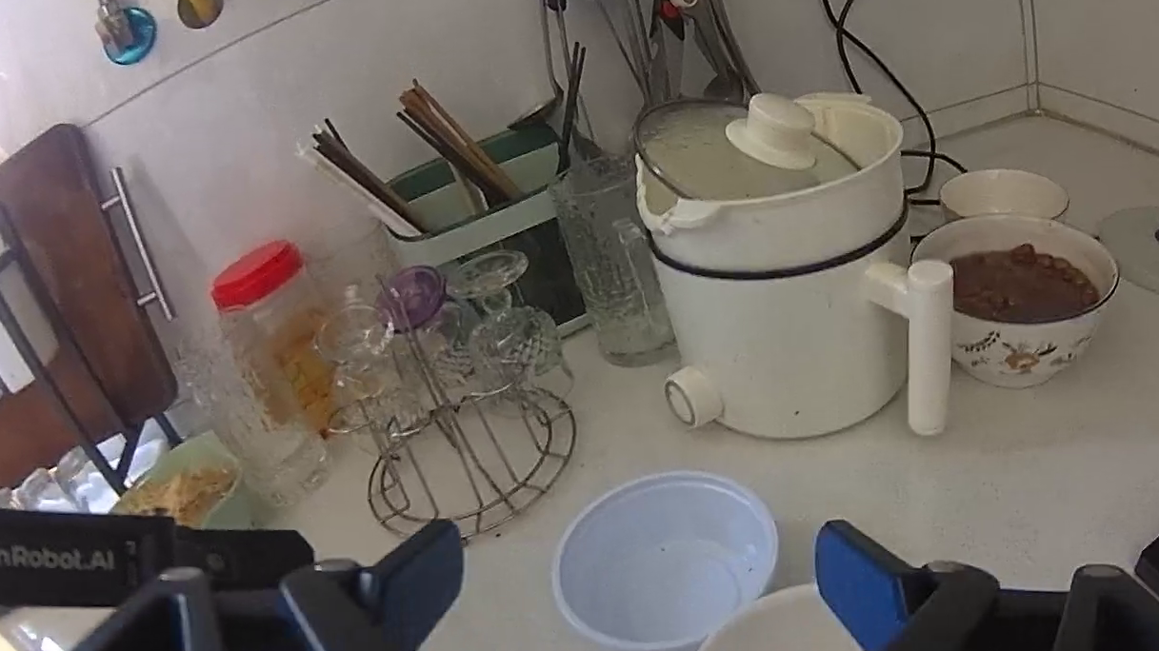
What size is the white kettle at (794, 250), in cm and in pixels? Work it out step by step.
Actual size ~ 20.8 cm
Edge pixels: (791, 101), (798, 437)
Size in the image = sqrt((798 - 791)**2 + (437 - 101)**2) = 336 px
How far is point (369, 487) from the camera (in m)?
0.506
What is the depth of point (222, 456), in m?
0.489
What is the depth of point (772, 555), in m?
0.324
